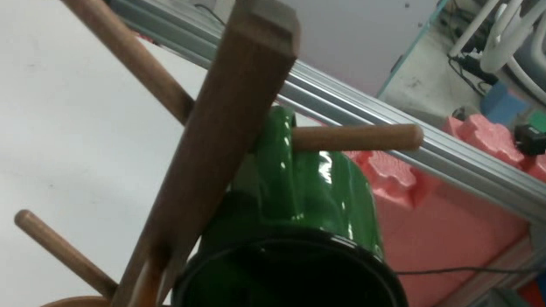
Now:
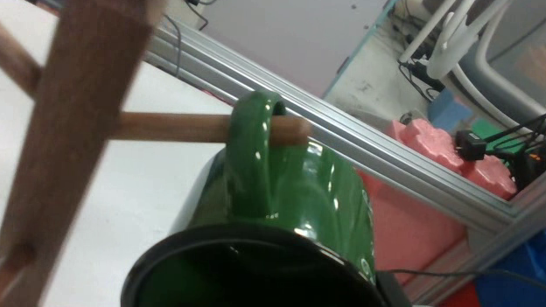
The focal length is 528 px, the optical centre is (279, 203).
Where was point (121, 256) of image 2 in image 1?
hidden
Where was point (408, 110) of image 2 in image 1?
[460, 105]
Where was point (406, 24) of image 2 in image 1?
[454, 18]
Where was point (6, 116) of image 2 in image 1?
[93, 130]
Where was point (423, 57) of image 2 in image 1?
[474, 50]
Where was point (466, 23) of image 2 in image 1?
[520, 14]
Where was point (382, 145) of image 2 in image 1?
[440, 143]
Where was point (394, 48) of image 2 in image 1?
[443, 42]
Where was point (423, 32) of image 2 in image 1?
[473, 25]
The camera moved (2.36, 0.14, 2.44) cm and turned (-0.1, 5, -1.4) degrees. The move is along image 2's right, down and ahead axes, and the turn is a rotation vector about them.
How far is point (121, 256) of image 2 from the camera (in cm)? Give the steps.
Match in image 1: hidden, so can't triangulate
Estimated depth ~ 48.8 cm
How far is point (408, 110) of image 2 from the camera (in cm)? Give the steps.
Match in image 1: (460, 105)
Lens distortion: small
With the camera's turn undone = (460, 105) rotated by (0.1, -5, 1.4) degrees = (412, 110)
Parallax in x = 412 - 408 = 4 px, too small to triangulate
Estimated depth ~ 277.0 cm
